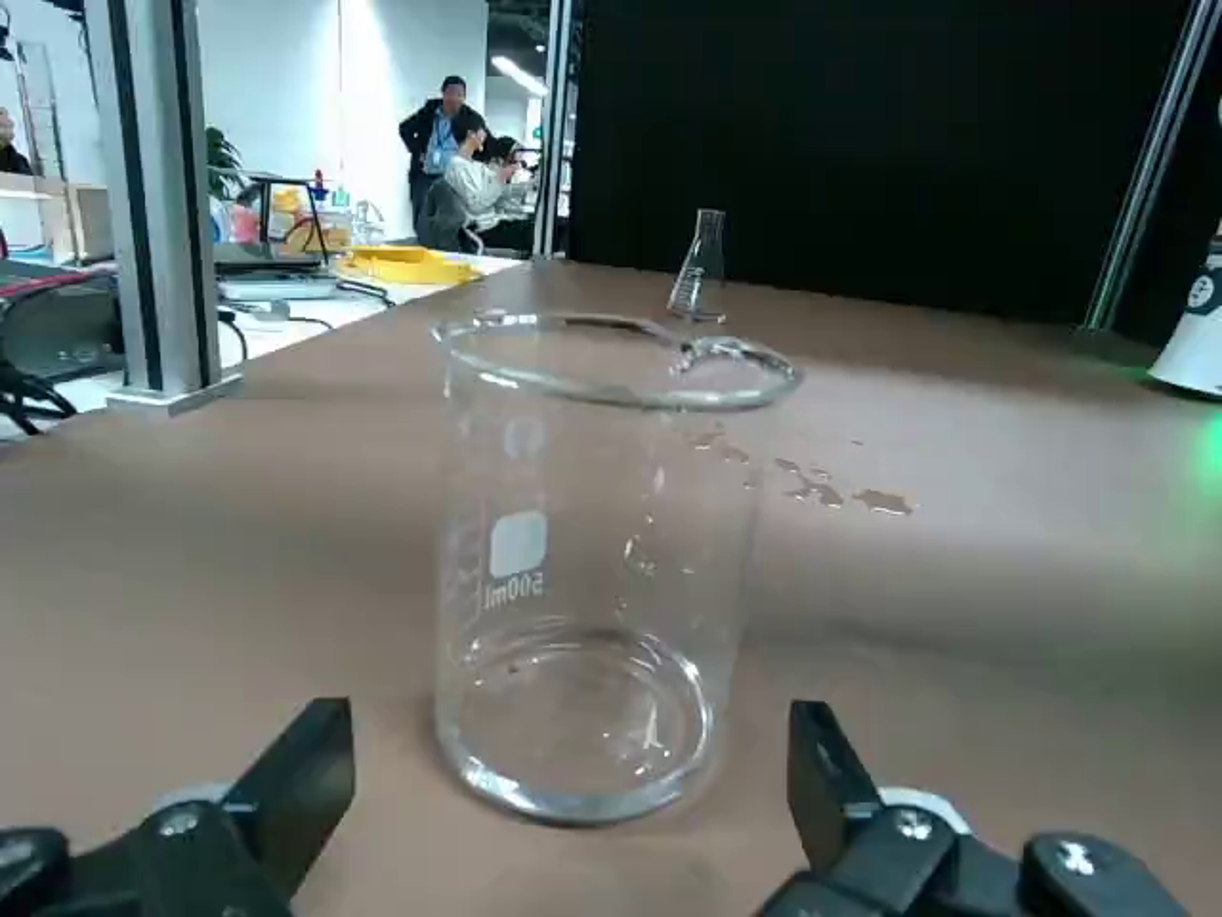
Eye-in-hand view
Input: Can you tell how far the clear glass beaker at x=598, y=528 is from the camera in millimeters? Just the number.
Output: 191
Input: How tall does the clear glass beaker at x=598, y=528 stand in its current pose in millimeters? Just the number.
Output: 114
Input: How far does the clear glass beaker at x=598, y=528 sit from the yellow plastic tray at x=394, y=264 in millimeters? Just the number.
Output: 1054
